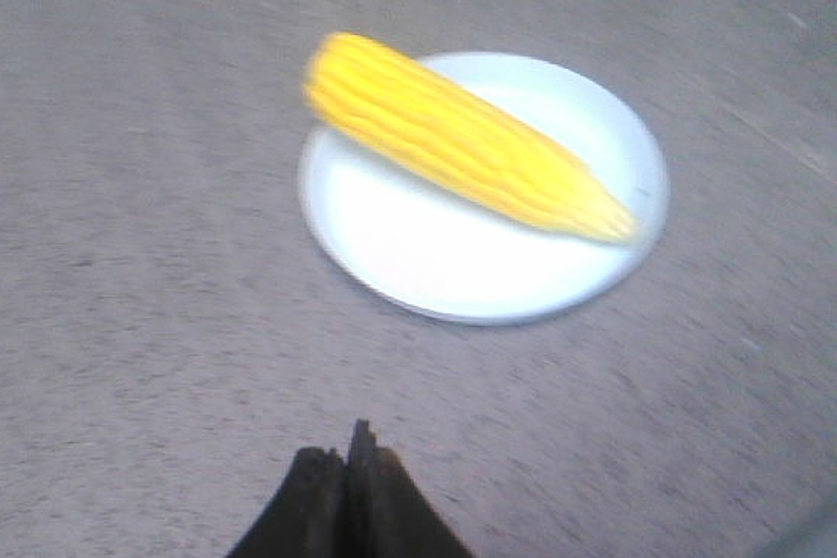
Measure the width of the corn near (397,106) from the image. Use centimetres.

4.5

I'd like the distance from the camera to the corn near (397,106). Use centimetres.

37.8

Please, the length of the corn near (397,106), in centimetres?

18.7

